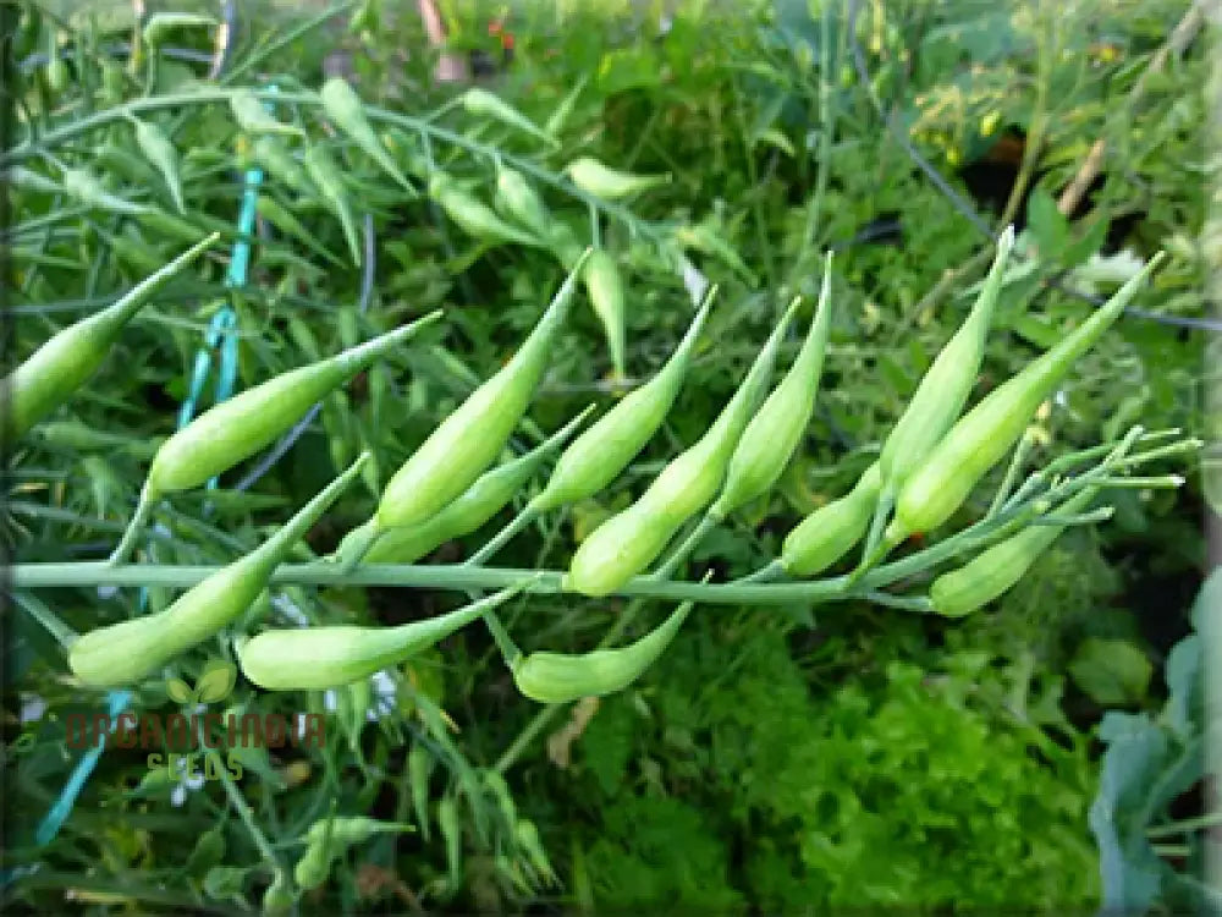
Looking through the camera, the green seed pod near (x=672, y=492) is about 27.1 cm away.
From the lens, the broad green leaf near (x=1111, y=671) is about 50.9 cm away.
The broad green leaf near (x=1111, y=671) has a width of 2.5 cm.
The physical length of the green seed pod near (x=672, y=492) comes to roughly 6.0 cm.
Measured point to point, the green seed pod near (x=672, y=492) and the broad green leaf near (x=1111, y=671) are 28.6 cm apart.
